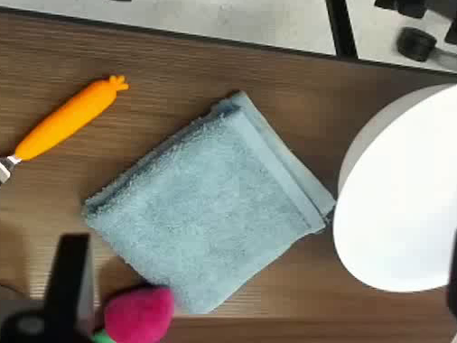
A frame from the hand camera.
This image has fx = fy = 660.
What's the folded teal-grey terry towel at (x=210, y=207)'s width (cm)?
17.2 centimetres.
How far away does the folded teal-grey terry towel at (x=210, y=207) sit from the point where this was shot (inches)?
22.3 inches.
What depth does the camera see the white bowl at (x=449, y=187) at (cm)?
61.1 centimetres.
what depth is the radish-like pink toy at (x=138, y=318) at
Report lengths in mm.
597 millimetres.
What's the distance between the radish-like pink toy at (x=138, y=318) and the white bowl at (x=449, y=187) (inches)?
12.2 inches.
